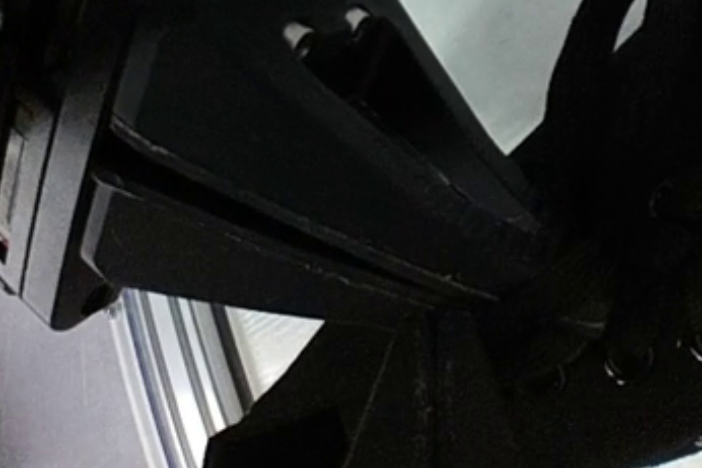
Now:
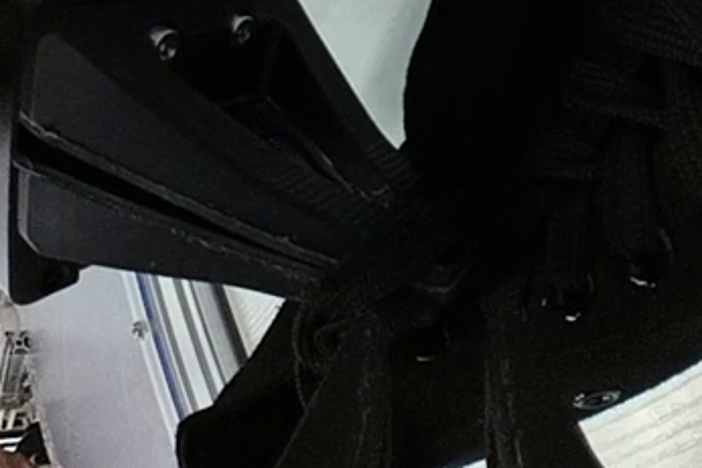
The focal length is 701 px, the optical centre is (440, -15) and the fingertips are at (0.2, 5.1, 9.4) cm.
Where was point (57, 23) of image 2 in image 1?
[187, 13]
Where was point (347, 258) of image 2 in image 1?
[510, 295]
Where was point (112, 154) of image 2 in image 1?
[242, 178]
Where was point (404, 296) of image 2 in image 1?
[553, 331]
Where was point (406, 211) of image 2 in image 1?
[572, 249]
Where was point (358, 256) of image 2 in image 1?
[522, 293]
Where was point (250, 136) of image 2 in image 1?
[407, 161]
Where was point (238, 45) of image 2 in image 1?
[351, 44]
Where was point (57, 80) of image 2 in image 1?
[180, 84]
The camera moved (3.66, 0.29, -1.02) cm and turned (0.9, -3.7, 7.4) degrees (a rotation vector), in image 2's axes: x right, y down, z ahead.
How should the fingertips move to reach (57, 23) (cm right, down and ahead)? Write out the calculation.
Match in image 1: (187, 13)
Lens distortion: too large to triangulate
Estimated depth: about 10.3 cm
Right of the camera: about -6.3 cm
Down from the camera: about 0.6 cm
From the fingertips = (right, down, depth) - fingertips = (-6.3, 0.6, 10.3) - (0.2, 5.1, 9.4) = (-6.5, -4.5, 0.9) cm
Between the fingers? no
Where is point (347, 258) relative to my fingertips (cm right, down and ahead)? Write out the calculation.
Match in image 1: (510, 295)
Lens distortion: large, but it mostly cancels out here
Without the rotation = (510, 295) rotated by (-0.9, 3.7, -7.4) degrees = (598, 297)
Parallax in x = 598 - 347 = 251 px
Pixels from centre = 598 - 440 = 158 px
Depth = (focal length * move right - pixels from centre * move ahead) / parallax = (701 * 3.66 - 158 * (-1.02)) / 251 = (2565.66 - (-161.16)) / 251 = 2726.82 / 251 = 10.9 cm
Right of the camera: about -1.5 cm
Down from the camera: about 4.5 cm
From the fingertips = (right, down, depth) - fingertips = (-1.5, 4.5, 10.9) - (0.2, 5.1, 9.4) = (-1.7, -0.6, 1.5) cm
Between the fingers? no
